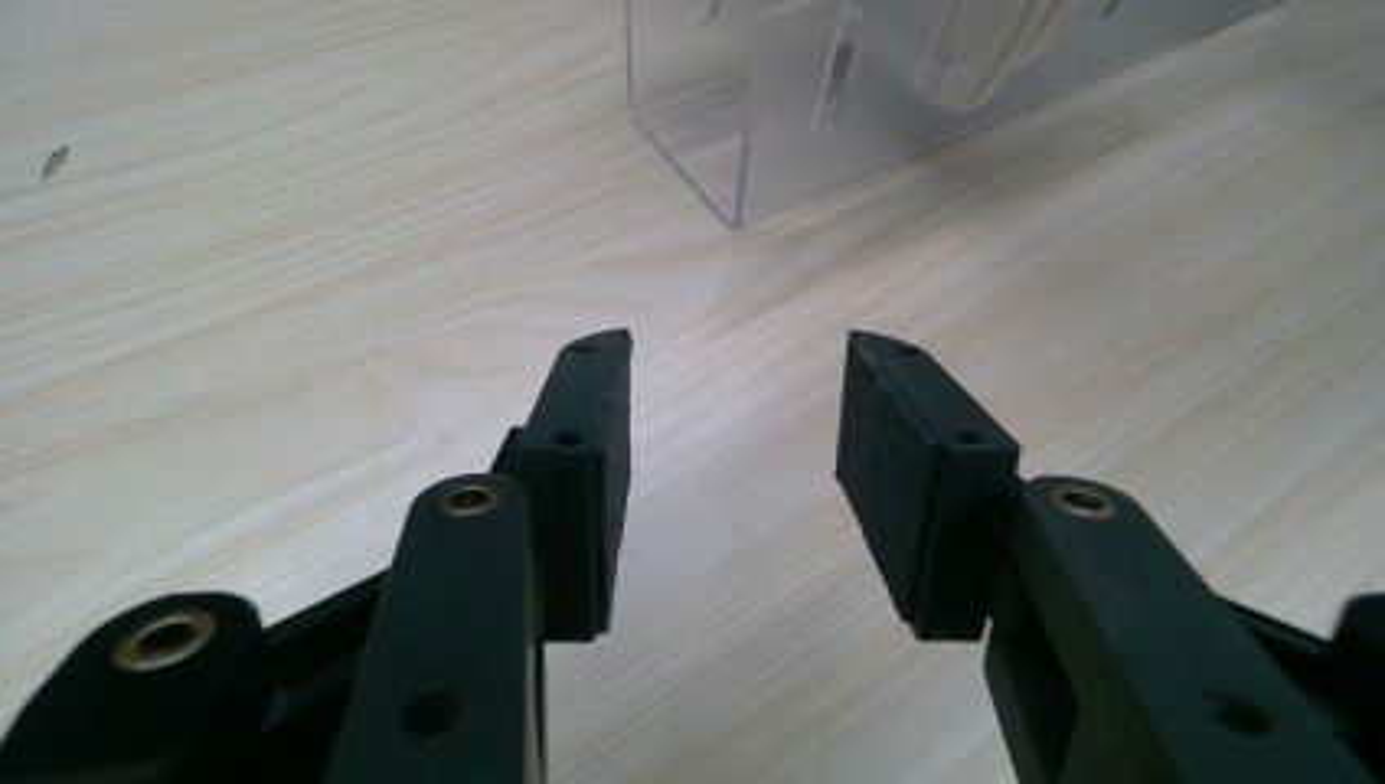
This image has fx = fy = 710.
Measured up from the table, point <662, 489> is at 0.00 meters.
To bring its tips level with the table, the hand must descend 0.07 meters.
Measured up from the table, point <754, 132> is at 0.04 meters.
